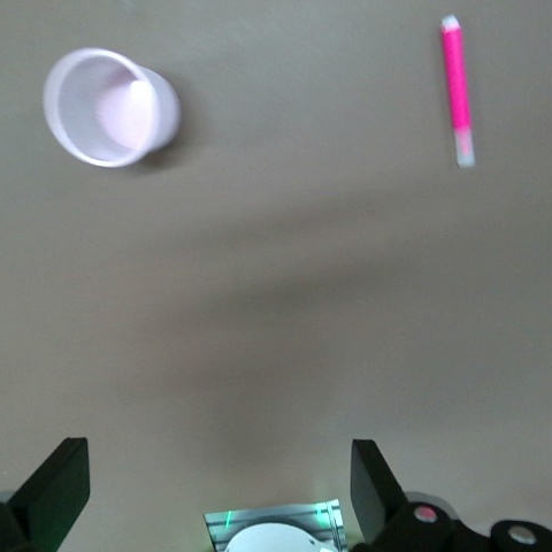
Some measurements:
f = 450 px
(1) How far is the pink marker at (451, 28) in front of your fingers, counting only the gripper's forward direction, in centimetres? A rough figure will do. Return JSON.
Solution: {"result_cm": 25}
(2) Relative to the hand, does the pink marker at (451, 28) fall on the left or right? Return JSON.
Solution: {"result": "right"}
